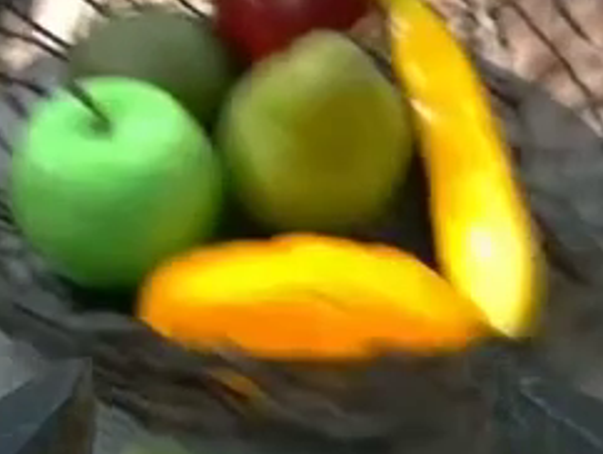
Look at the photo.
To bring the pear near (317, 128) to the banana near (449, 148), should the robot move it toward the left or the right side of the image?
Right.
Looking at the picture, would you say the banana near (449, 148) is left or right of the green apple near (120, 173)?
Right.
is a 6 in opening between the fingers too small for the pear near (317, 128)?
No.
